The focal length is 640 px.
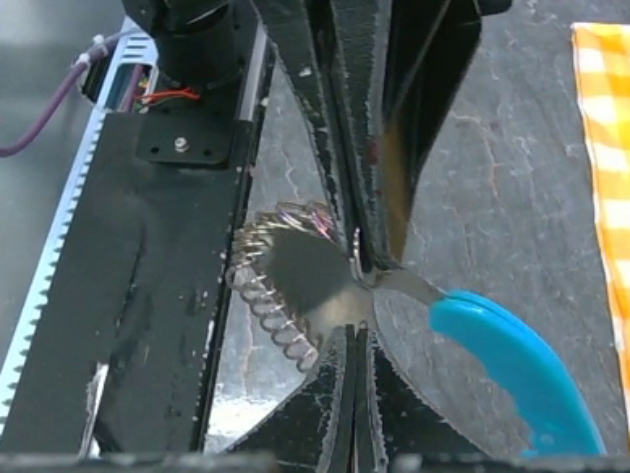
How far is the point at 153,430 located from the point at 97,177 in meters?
0.200

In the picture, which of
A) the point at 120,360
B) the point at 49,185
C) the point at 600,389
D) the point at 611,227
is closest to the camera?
the point at 600,389

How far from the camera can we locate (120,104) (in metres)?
0.529

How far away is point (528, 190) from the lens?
0.461m

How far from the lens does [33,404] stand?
0.393m

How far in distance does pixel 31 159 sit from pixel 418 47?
0.418m

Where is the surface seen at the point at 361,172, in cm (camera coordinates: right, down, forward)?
(1.2, -1.5, 15.4)

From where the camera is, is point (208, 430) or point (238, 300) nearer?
point (208, 430)

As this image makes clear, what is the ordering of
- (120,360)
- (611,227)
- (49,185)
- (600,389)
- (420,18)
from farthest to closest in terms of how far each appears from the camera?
(49,185) > (611,227) > (120,360) > (600,389) > (420,18)

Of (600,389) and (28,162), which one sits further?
(28,162)

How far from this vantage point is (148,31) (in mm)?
459

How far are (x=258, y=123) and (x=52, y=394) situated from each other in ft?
0.822

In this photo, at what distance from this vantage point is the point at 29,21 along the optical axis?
0.585 metres

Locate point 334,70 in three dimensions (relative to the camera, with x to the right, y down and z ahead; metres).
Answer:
(0.005, -0.038, 0.148)

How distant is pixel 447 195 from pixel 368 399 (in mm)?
375

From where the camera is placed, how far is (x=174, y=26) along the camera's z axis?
17.83 inches

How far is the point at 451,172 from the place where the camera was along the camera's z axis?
47.4 cm

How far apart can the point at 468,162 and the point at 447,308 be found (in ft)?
1.073

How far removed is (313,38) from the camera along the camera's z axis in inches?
5.78

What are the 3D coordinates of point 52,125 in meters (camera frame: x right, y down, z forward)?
(-0.206, -0.087, 0.519)

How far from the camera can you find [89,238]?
0.455 metres

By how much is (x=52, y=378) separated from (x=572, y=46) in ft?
1.579

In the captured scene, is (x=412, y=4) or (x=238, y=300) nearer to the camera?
(x=412, y=4)
